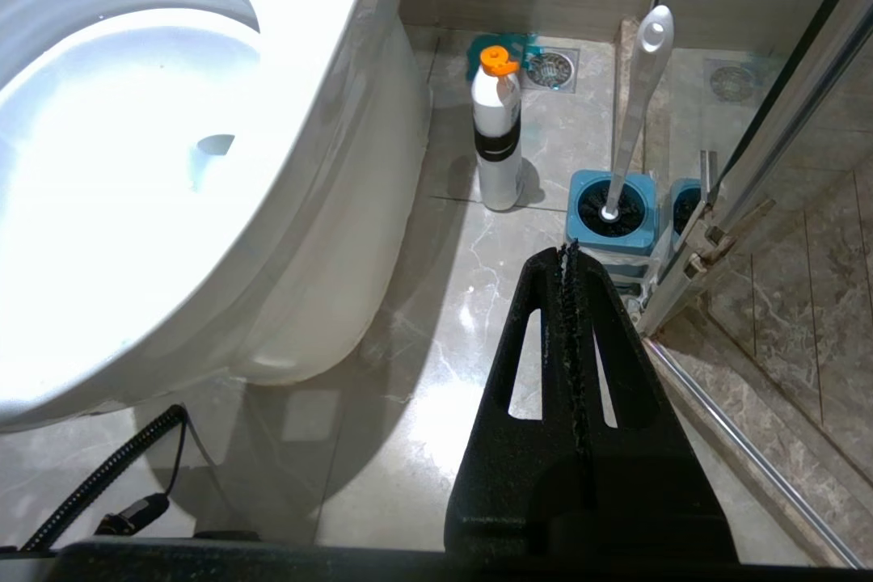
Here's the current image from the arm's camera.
Q1. Could you tell me the width of the white cleaner bottle @ (495, 86)?
A1. 5.8 cm

Q2. Where along the depth axis is the white cleaner bottle @ (495, 86), counting from the camera?
A2. 60.2 cm

